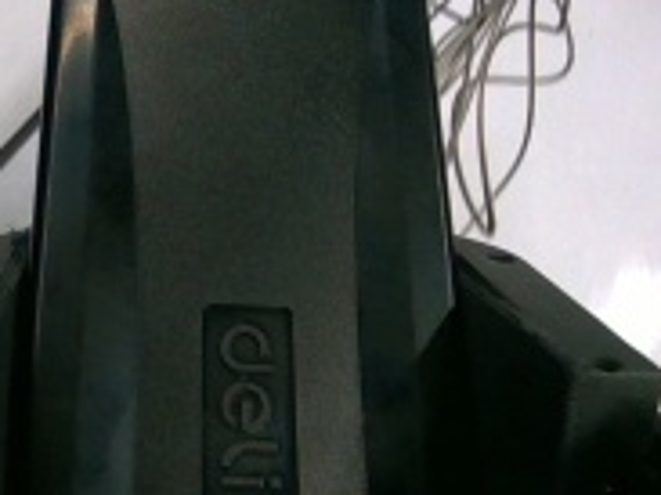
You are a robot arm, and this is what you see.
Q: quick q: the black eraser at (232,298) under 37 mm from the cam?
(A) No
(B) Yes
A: (A)
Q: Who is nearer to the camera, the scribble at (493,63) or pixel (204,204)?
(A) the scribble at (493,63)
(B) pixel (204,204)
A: (B)
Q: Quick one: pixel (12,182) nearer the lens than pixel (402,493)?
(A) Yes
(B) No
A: (B)
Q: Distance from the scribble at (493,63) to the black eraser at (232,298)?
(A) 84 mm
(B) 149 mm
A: (B)
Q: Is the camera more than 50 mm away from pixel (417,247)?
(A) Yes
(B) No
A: (A)
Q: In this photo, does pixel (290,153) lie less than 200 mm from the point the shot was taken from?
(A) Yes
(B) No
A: (A)
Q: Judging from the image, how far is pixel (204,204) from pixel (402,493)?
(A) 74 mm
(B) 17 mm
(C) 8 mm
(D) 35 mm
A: (D)
